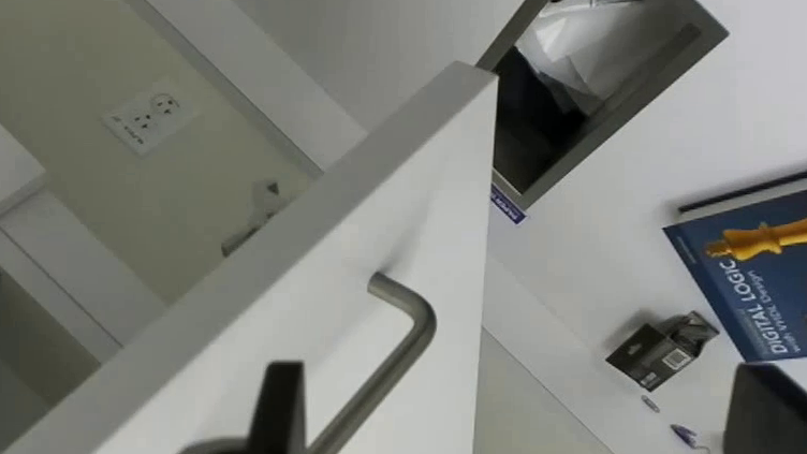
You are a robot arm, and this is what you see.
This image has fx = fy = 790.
Question: Looking at the wall outlet at (156, 112), how wide is it, in centimetres?
Answer: 7.1 centimeters, roughly.

Question: How long is the wall outlet at (156, 112) from one end to the other, in centimetres?
Answer: Somewhere around 10.7 centimeters.

